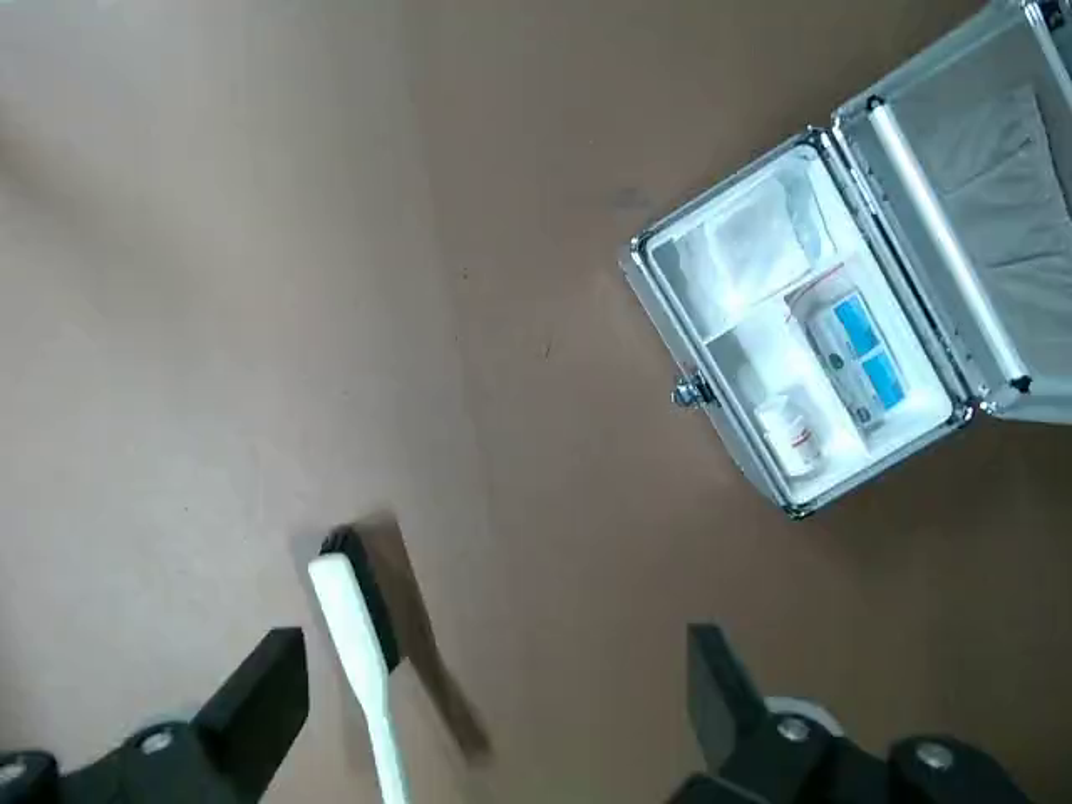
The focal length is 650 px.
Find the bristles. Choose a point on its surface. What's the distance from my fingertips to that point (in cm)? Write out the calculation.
Where the fingertips would meet: pixel (502, 632), depth ~ 15.6 cm
Bristles: pixel (377, 610), depth ~ 62.0 cm
Ahead = object depth - fingertip depth = 62.0 - 15.6 = 46.4 cm
Right of the fingertips ~ -14.5 cm
Down from the fingertips ~ 14.2 cm
Distance = sqrt(ahead**2 + right**2 + down**2) = sqrt(46.4**2 + (-14.5)**2 + 14.2**2) = 50.6 cm
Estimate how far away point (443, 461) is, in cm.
61.6
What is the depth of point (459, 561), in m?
0.630
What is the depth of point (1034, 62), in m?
0.319
